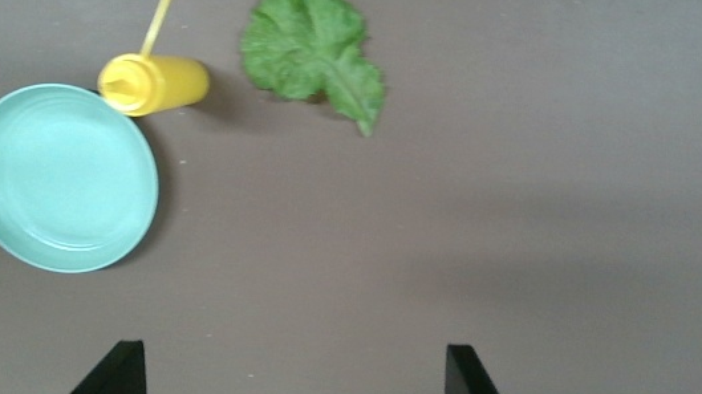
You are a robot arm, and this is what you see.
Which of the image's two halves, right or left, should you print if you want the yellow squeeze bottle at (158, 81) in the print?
left

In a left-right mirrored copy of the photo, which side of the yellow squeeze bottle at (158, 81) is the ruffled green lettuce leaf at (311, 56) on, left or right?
left

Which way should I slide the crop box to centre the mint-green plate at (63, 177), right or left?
left

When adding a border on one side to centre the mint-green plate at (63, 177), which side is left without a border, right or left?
right

